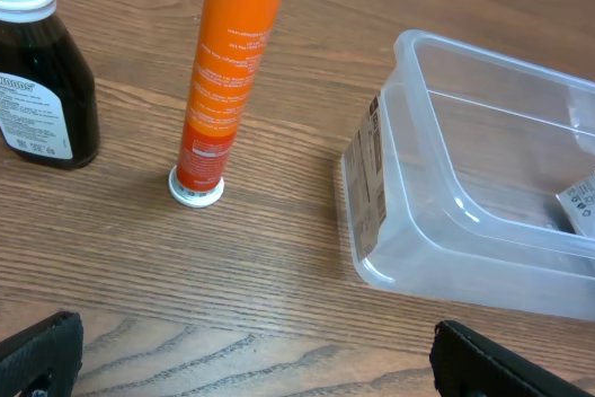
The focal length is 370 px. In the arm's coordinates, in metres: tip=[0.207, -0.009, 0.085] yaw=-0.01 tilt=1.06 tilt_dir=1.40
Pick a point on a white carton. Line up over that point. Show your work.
White carton: at (587, 201)
Going straight down, the gripper lands at: (196, 382)
Error right in the image ≈ 0.290 m
Error up in the image ≈ 0.137 m
Image right, in the arm's axes = (cos(yaw), sin(yaw)) = (cos(-0.01), sin(-0.01)) = (1.000, -0.010)
Image up, in the arm's axes = (-sin(yaw), cos(yaw)) = (0.010, 1.000)
Move = error right × image right + error up × image up = 0.290 × (1.000, -0.010) + 0.137 × (0.010, 1.000) = (0.291, 0.134) m
New position = tip + move = (0.207, -0.009) + (0.291, 0.134) = (0.498, 0.125) m
Distance to move = √(0.291² + 0.134²) = 0.320 m
Lined up already (within 0.02 m)? 0.320 ≥ 0.02, so no
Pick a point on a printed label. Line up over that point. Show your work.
Printed label: at (370, 169)
Going straight down, the gripper lands at: (196, 382)
Error right in the image ≈ 0.083 m
Error up in the image ≈ 0.111 m
Image right, in the arm's axes = (cos(yaw), sin(yaw)) = (cos(-0.01), sin(-0.01)) = (1.000, -0.010)
Image up, in the arm's axes = (-sin(yaw), cos(yaw)) = (0.010, 1.000)
Move = error right × image right + error up × image up = 0.083 × (1.000, -0.010) + 0.111 × (0.010, 1.000) = (0.084, 0.110) m
New position = tip + move = (0.207, -0.009) + (0.084, 0.110) = (0.291, 0.101) m
Distance to move = √(0.084² + 0.110²) = 0.138 m
Lined up already (within 0.02 m)? 0.138 ≥ 0.02, so no
